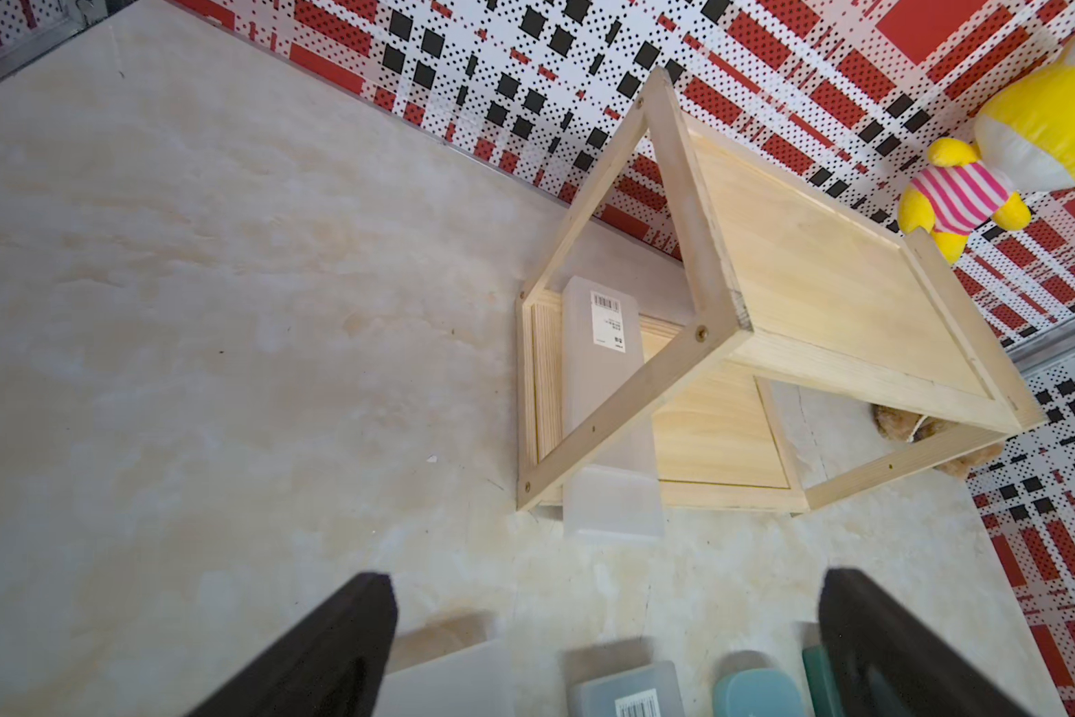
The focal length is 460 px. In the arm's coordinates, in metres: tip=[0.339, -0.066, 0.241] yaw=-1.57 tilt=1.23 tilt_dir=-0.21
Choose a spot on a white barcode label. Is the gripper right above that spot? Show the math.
White barcode label: pixel (609, 335)
Going straight down, the gripper lands at: (382, 691)
Gap right in the image: about 0.109 m
Gap up in the image: about 0.238 m
Image right, in the arm's axes = (cos(yaw), sin(yaw)) = (cos(-1.57), sin(-1.57)) = (0.001, -1.000)
Image up, in the arm's axes = (-sin(yaw), cos(yaw)) = (1.000, 0.001)
Move = gap right * image right + gap up * image up = 0.109 * (0.001, -1.000) + 0.238 * (1.000, 0.001) = (0.238, -0.109) m
Goal = tip + move = (0.339, -0.066) + (0.238, -0.109) = (0.577, -0.175) m
Length of the move = sqrt(0.238^2 + (-0.109)^2) = 0.262 m
Lined up (within 0.02 m)? 0.262 >= 0.02, so no
